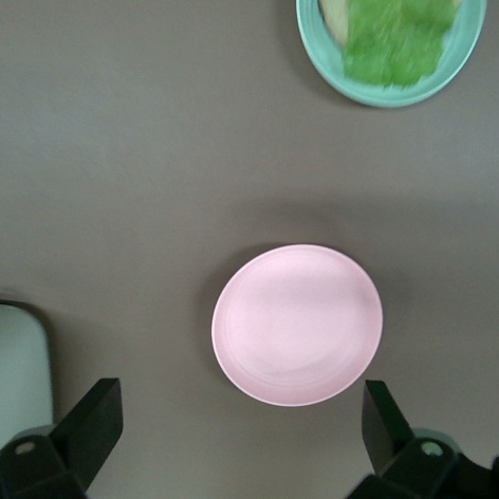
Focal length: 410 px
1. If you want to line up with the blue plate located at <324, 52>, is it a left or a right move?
right
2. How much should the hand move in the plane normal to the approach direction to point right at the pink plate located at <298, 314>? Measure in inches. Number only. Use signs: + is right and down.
1.8, 1.7
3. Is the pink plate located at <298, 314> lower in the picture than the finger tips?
no
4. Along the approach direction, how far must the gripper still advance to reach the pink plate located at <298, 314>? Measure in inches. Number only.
12.8
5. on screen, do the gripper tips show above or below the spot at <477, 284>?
below
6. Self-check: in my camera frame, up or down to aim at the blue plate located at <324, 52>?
up
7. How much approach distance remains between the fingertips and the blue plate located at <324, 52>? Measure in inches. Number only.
10.9
